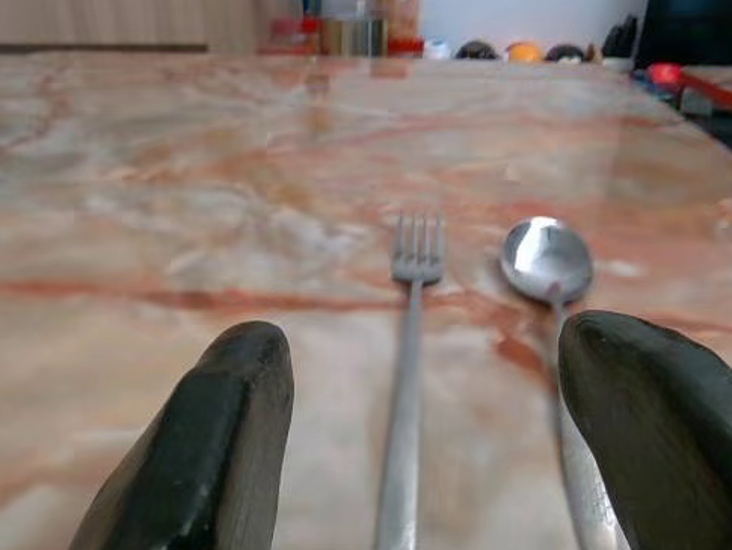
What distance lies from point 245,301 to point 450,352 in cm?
9.3

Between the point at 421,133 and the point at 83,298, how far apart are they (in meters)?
0.34

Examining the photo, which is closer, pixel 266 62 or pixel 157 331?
pixel 157 331

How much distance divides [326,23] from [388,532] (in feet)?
4.29

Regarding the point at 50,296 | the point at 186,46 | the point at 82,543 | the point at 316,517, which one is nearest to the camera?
the point at 82,543

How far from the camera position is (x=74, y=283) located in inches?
11.09

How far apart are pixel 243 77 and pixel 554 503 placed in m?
0.71

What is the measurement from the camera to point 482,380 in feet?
0.71

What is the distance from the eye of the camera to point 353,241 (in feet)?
1.06

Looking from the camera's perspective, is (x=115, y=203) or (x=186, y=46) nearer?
(x=115, y=203)

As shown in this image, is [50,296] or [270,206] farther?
[270,206]

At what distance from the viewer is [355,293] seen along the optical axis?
0.27 meters

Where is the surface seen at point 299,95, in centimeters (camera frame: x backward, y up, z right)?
(-67.6, 19.5, -7.3)

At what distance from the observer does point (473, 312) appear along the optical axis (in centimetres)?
26.0

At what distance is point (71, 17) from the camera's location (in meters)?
1.13

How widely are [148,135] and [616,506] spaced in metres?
0.52

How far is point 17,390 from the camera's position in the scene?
0.21 m

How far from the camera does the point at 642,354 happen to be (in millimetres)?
79

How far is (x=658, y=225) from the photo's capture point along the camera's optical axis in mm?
346

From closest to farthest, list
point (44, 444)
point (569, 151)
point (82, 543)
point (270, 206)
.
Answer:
point (82, 543) < point (44, 444) < point (270, 206) < point (569, 151)

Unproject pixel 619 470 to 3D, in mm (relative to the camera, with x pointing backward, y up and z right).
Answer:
(-86, -28, 36)

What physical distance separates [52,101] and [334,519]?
2.091ft

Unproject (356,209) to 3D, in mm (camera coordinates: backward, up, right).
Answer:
(-367, 39, -5)
